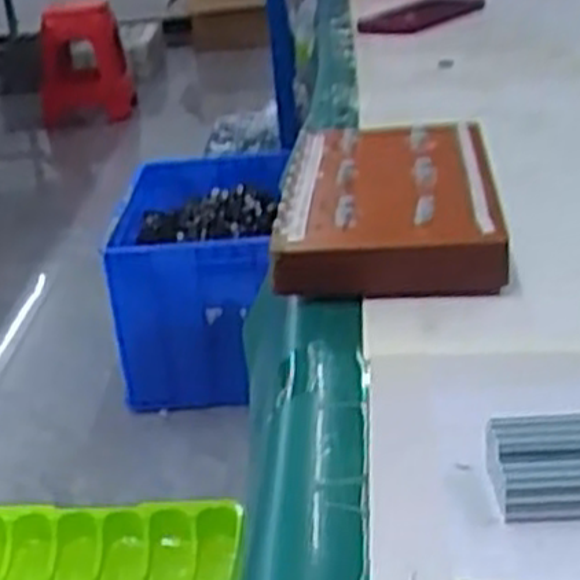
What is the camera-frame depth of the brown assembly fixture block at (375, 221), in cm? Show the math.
Edge pixels: (271, 234), (508, 233)
True size across the line of sight ≈ 13.6 cm
Size in the image = √((508 − 271)² + (234 − 233)²) = 237 px
Focal length ≈ 1040 px
Distance = focal length × true size / size in the image = 1040 × 13.6 / 237 = 59.7 cm
